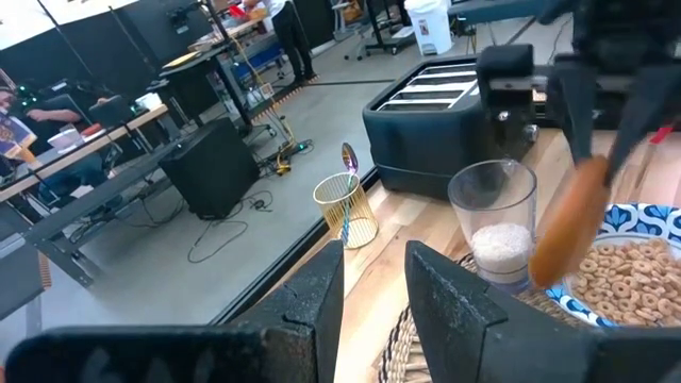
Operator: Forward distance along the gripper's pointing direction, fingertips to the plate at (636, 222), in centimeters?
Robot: About 26.0cm.
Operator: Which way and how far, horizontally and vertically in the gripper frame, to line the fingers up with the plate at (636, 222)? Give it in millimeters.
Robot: It's 324mm to the right and 108mm down.
